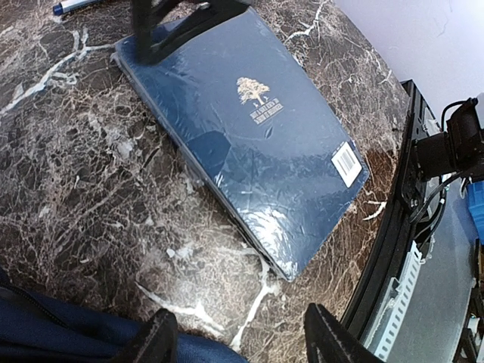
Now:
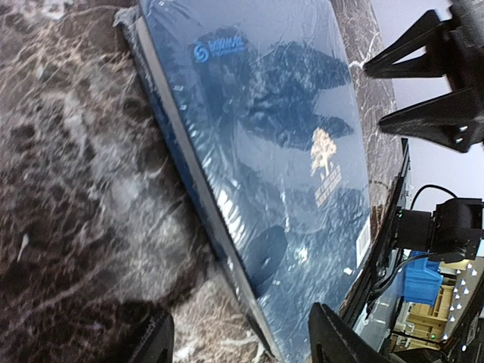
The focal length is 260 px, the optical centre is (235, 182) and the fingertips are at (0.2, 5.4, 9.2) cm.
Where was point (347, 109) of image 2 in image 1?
[277, 63]
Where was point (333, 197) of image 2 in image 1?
[275, 119]
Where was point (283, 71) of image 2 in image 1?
[202, 53]
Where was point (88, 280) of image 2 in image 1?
[111, 195]
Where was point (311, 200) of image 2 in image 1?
[248, 119]
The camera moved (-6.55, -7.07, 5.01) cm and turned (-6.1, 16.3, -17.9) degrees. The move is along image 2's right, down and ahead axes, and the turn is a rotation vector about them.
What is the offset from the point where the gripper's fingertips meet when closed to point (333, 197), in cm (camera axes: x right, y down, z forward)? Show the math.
In image 1: (275, 119)
Lens distortion: small
Corrected for the turn = (275, 119) rotated by (6.1, -16.3, 17.9) degrees = (224, 94)
Disparity in x = 224 - 333 = -109 px
Pixels from centre = 224 - 235 = -11 px
Depth = (focal length * move right - pixels from centre * move ahead) / disparity = (260 * (-6.55) - (-11) * 5.01) / (-109) = (-1703 - (-55.11)) / (-109) = -1647.89 / (-109) = 15.1 cm
Right of the camera ≈ 5.9 cm
Down from the camera ≈ 0.9 cm
Offset = (right, down, depth) - fingertips = (5.9, 0.9, 15.1) - (0.2, 5.4, 9.2) = (5.7, -4.5, 5.9) cm
If I closed now, would that point be between the fingertips? no
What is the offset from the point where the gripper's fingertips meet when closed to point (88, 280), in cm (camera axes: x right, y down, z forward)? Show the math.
In image 1: (111, 195)
Lens distortion: too large to triangulate
Depth by eye ≈ 7.4 cm
Right of the camera ≈ -5.0 cm
Down from the camera ≈ 3.3 cm
Offset = (right, down, depth) - fingertips = (-5.0, 3.3, 7.4) - (0.2, 5.4, 9.2) = (-5.2, -2.1, -1.8) cm
If I closed now, would that point be between the fingertips? no
